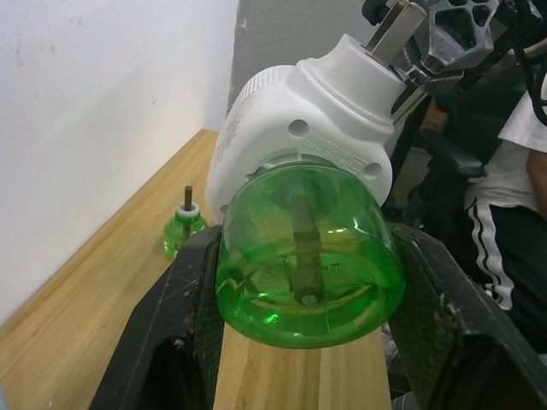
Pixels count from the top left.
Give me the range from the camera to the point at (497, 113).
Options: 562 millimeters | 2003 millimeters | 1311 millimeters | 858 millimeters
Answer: 858 millimeters
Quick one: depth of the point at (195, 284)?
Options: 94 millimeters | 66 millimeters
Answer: 66 millimeters
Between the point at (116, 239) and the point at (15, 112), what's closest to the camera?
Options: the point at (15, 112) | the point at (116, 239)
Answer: the point at (15, 112)
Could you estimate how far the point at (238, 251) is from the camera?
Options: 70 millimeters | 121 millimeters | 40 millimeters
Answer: 70 millimeters
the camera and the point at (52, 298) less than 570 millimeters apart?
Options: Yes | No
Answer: Yes
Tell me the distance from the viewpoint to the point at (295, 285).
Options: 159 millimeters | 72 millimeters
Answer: 72 millimeters
